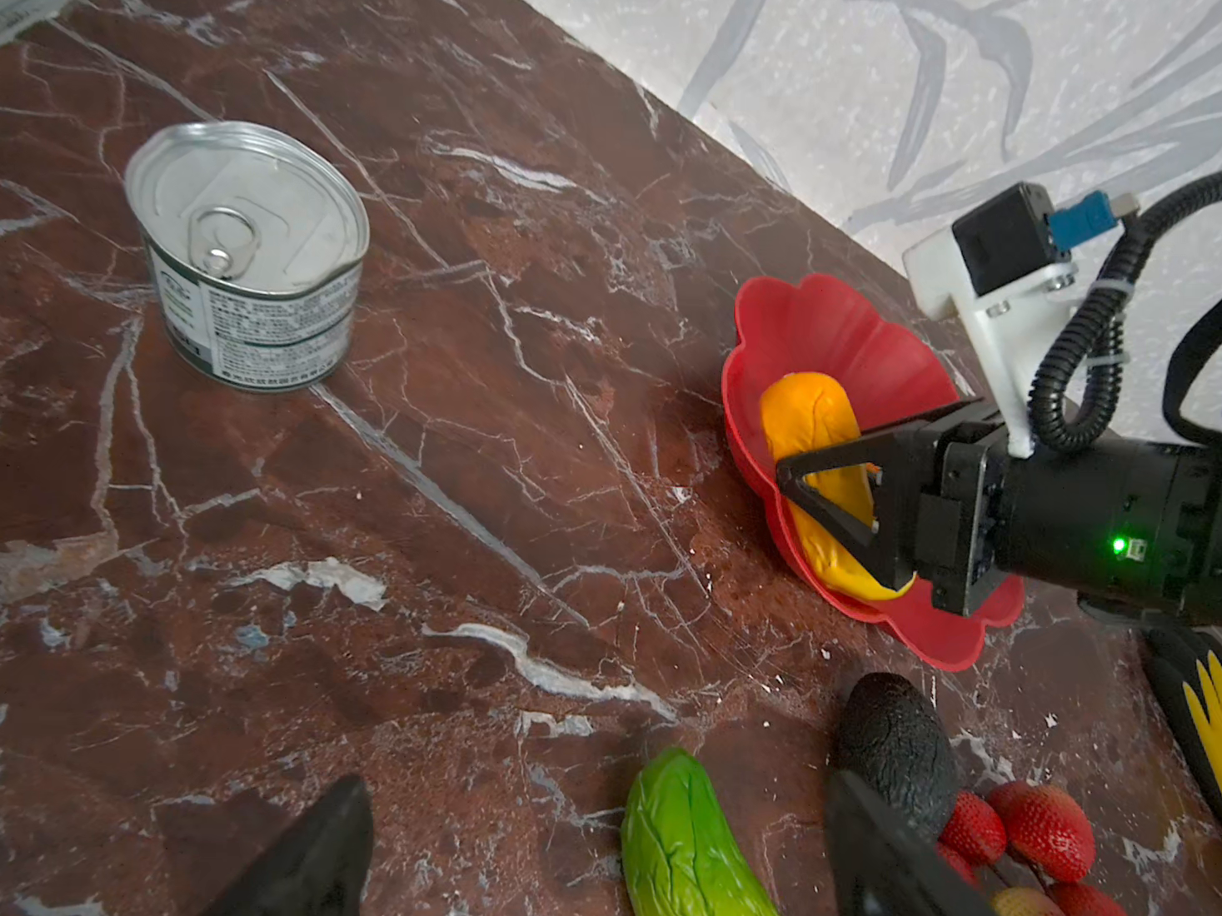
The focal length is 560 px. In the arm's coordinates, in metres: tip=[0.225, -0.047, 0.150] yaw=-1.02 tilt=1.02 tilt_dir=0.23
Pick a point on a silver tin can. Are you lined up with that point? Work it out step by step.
Silver tin can: at (252, 216)
Going straight down, the gripper lands at: (411, 807)
Error right in the picture ≈ -0.094 m
Error up in the picture ≈ 0.180 m
Picture right, in the arm's axes = (cos(yaw), sin(yaw)) = (cos(-1.02), sin(-1.02)) = (0.523, -0.852)
Picture up, in the arm's axes = (-sin(yaw), cos(yaw)) = (0.852, 0.523)
Move = error right × picture right + error up × picture up = -0.094 × (0.523, -0.852) + 0.180 × (0.852, 0.523) = (0.104, 0.174) m
Target = tip + move = (0.225, -0.047) + (0.104, 0.174) = (0.329, 0.127) m
Length of the move = √(0.104² + 0.174²) = 0.203 m
Lined up (within 0.02 m)? 0.203 ≥ 0.02, so no
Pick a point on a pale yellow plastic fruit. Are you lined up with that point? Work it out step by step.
Pale yellow plastic fruit: at (808, 418)
Going straight down, the gripper lands at: (411, 807)
Error right in the picture ≈ 0.193 m
Error up in the picture ≈ 0.186 m
Picture right, in the arm's axes = (cos(yaw), sin(yaw)) = (cos(-1.02), sin(-1.02)) = (0.523, -0.852)
Picture up, in the arm's axes = (-sin(yaw), cos(yaw)) = (0.852, 0.523)
Move = error right × picture right + error up × picture up = 0.193 × (0.523, -0.852) + 0.186 × (0.852, 0.523) = (0.259, -0.067) m
Target = tip + move = (0.225, -0.047) + (0.259, -0.067) = (0.484, -0.114) m
Length of the move = √(0.259² + (-0.067)²) = 0.268 m
Lined up (within 0.02 m)? 0.268 ≥ 0.02, so no
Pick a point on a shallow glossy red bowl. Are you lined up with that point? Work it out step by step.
Shallow glossy red bowl: at (813, 328)
Going straight down, the gripper lands at: (411, 807)
Error right in the picture ≈ 0.237 m
Error up in the picture ≈ 0.282 m
Picture right, in the arm's axes = (cos(yaw), sin(yaw)) = (cos(-1.02), sin(-1.02)) = (0.523, -0.852)
Picture up, in the arm's axes = (-sin(yaw), cos(yaw)) = (0.852, 0.523)
Move = error right × picture right + error up × picture up = 0.237 × (0.523, -0.852) + 0.282 × (0.852, 0.523) = (0.364, -0.054) m
Target = tip + move = (0.225, -0.047) + (0.364, -0.054) = (0.589, -0.101) m
Length of the move = √(0.364² + (-0.054)²) = 0.368 m
Lined up (within 0.02 m)? 0.368 ≥ 0.02, so no
